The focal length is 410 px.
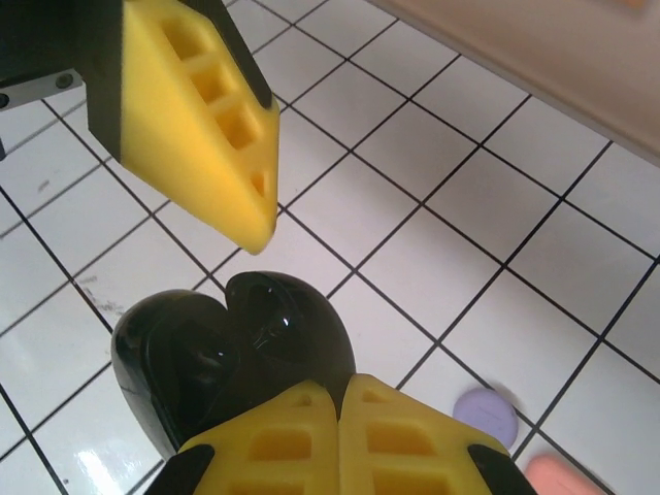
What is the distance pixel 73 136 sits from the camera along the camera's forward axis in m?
0.481

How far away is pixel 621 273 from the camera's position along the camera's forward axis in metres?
0.374

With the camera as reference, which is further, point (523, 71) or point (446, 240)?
point (523, 71)

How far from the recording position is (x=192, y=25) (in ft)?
0.317

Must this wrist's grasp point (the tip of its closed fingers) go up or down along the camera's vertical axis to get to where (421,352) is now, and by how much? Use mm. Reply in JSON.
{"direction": "down", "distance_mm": 53}

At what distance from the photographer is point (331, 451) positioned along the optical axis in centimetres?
6.1

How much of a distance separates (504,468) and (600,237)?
41.1 cm

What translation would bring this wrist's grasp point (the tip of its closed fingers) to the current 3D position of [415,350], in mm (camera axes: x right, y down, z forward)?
(73, 52, 264)

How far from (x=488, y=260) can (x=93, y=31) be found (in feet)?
1.183

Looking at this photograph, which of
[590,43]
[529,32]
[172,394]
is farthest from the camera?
[529,32]

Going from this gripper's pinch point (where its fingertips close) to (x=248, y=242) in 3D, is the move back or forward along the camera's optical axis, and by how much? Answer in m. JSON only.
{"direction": "forward", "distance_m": 0.018}

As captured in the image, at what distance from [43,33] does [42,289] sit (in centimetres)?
37.6

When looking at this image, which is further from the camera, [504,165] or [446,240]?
[504,165]

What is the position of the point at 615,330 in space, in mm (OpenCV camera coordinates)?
(250, 69, 353)

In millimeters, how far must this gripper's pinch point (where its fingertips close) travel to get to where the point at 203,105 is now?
76

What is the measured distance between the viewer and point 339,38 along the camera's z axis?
1.720ft

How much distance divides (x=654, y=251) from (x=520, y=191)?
13.2 cm

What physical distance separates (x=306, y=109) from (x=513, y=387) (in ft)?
1.184

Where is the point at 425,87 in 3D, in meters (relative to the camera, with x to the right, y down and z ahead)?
(0.114, -0.195, 0.481)

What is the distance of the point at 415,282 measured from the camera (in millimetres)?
382

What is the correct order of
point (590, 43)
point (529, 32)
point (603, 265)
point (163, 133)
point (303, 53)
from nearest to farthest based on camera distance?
point (163, 133), point (603, 265), point (590, 43), point (529, 32), point (303, 53)

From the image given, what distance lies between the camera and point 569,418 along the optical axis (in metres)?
0.327

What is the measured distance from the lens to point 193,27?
0.318ft

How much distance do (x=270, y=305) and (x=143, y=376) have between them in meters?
0.027

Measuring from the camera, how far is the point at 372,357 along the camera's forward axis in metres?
0.356

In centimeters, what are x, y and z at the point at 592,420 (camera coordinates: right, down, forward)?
(21.2, 13.6, 32.6)

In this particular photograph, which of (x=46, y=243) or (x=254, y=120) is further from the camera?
(x=46, y=243)
